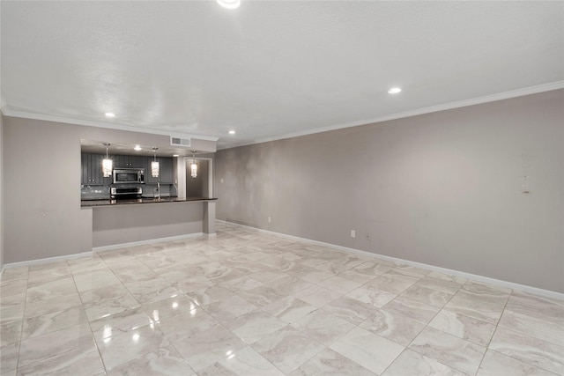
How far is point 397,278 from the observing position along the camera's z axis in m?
3.80

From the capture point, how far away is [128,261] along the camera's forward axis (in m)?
4.57

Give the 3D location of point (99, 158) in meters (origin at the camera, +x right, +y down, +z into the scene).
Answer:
(-5.32, -0.85, 7.64)

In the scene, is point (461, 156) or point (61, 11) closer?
point (61, 11)

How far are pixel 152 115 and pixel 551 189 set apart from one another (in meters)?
5.75

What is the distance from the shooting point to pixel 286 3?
169cm

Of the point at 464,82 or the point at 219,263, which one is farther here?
the point at 219,263

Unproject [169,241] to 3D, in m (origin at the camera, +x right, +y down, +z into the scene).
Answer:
(-2.61, 1.25, 6.11)

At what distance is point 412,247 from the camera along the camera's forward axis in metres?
4.35

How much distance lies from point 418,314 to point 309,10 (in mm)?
3001

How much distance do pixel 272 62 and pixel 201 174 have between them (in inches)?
299

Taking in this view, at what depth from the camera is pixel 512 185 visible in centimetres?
343

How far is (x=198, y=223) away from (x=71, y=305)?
385 cm

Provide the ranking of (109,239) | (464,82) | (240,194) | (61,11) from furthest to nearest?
(240,194) → (109,239) → (464,82) → (61,11)

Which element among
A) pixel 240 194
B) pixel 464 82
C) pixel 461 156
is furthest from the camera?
pixel 240 194

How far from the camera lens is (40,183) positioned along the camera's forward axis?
4.43 meters

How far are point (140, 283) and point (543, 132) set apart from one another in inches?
218

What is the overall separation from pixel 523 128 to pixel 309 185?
362 cm

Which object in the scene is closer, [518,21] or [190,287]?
[518,21]

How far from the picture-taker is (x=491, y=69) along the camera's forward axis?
8.82 feet

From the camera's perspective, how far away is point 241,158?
25.5ft

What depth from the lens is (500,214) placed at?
139 inches

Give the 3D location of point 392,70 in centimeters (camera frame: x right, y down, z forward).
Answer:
(115, -121, 272)
